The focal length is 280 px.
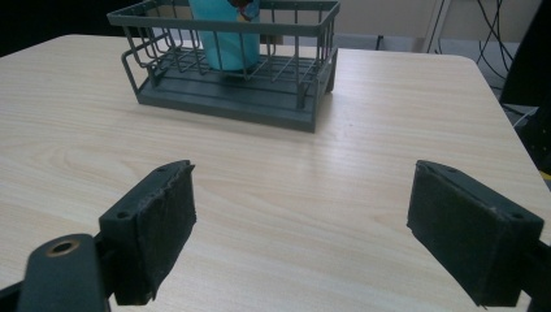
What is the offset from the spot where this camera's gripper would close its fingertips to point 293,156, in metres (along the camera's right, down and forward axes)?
(0.008, -0.006, 0.151)

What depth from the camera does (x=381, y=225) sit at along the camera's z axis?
199 millimetres

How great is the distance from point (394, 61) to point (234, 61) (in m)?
0.26

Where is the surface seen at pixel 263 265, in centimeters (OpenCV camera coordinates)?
(-0.8, 7.1, 18.1)

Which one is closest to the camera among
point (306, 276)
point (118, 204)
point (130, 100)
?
point (118, 204)

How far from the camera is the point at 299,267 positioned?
0.18 meters

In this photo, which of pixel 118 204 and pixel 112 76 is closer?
pixel 118 204

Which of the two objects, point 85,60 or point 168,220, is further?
point 85,60

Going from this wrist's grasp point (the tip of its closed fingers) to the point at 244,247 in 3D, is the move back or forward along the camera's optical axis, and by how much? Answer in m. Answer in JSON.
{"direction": "forward", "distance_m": 0.079}

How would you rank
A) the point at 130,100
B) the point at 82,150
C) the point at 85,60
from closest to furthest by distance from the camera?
the point at 82,150
the point at 130,100
the point at 85,60

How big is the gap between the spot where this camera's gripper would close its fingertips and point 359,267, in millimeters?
99

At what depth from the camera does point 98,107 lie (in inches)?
14.12

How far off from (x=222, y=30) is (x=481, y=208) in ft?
0.81

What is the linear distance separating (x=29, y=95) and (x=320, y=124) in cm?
40.9

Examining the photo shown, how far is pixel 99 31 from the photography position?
126.4 centimetres

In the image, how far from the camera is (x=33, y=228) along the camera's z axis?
0.22m

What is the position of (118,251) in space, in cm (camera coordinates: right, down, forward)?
(-3.7, 2.3, 6.6)

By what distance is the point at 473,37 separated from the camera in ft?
4.41

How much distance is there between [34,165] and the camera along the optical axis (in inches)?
10.81

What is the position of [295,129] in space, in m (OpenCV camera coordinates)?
(0.022, -0.028, 0.295)

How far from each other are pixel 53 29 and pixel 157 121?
3.848 ft

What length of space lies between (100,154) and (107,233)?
0.26m

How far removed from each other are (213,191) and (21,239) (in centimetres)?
14.4

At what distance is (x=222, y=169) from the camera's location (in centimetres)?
25.4

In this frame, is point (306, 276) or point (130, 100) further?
point (130, 100)

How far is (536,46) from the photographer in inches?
42.50

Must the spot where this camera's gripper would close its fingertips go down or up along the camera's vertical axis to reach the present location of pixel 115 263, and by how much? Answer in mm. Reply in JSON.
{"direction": "down", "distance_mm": 19}
